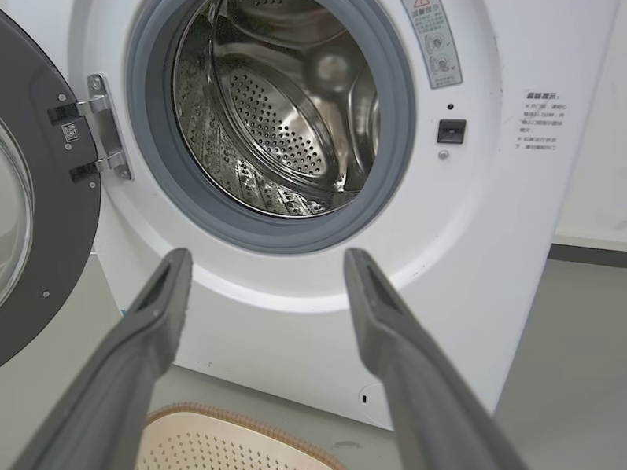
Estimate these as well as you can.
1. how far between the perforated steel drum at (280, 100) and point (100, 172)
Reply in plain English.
Looks like 41.9 cm.
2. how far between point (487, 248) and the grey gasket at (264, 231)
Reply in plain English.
Looks like 25.9 cm.
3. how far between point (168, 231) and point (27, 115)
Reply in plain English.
Looks like 22.7 cm.
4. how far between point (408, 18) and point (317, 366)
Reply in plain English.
Looks like 44.8 cm.
